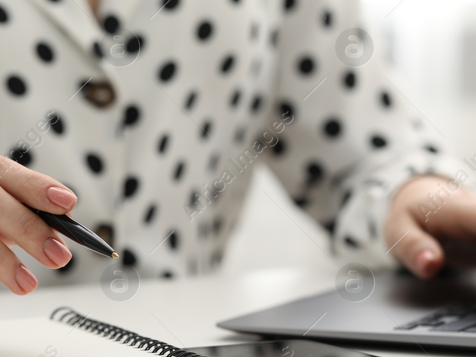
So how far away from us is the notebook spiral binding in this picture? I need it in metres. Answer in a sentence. The notebook spiral binding sits about 0.688 m away.
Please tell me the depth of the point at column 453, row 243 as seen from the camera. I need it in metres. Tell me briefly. About 0.981 m.
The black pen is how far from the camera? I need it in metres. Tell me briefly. Looks like 0.652 m.
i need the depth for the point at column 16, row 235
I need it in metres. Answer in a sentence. I'd say 0.670 m.
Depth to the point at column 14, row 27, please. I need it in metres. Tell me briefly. About 1.036 m.
